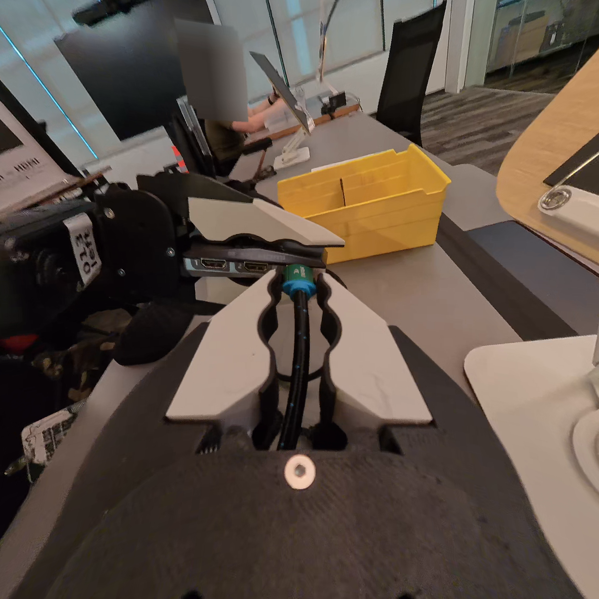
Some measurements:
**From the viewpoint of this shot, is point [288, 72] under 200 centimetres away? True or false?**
False

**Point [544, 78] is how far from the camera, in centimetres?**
It's 305.3 centimetres away.

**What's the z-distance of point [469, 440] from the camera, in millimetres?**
Somewhere near 59 millimetres.

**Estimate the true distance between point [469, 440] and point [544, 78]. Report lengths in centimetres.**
Roughly 500.1 centimetres in a straight line.

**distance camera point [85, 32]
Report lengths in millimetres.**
Point [85, 32] sits about 2669 millimetres away.

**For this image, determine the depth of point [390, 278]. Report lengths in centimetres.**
It's roughly 38.2 centimetres from the lens.

